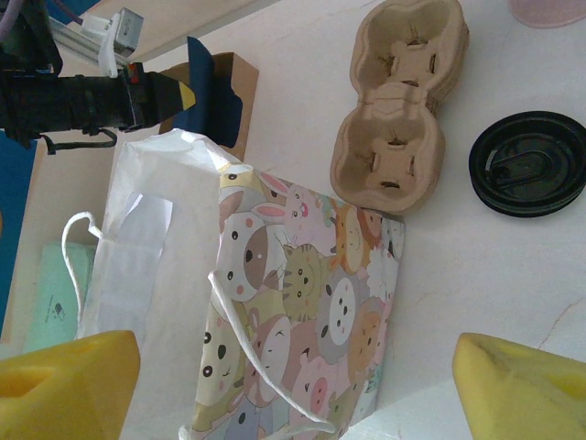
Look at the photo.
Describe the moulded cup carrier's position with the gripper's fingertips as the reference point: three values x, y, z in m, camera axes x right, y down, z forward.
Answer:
(0.098, -0.140, 0.254)
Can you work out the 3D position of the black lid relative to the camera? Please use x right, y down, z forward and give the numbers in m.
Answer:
(0.210, -0.051, 0.317)
